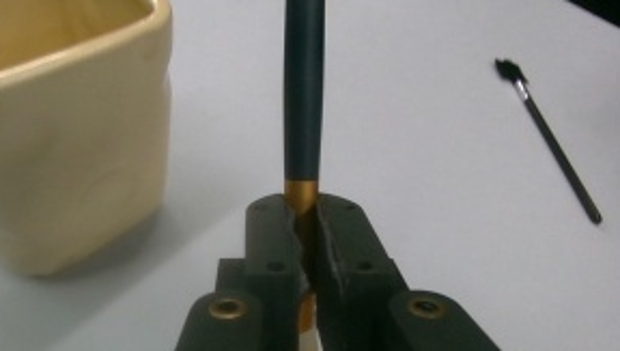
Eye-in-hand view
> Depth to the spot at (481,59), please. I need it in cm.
about 41.3 centimeters
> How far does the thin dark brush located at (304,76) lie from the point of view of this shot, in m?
about 0.083 meters
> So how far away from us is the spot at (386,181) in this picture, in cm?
about 29.0 centimeters
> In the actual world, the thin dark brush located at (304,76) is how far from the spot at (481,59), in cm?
about 36.8 centimeters
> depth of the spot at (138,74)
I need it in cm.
about 15.4 centimeters
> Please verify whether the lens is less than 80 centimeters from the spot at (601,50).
yes
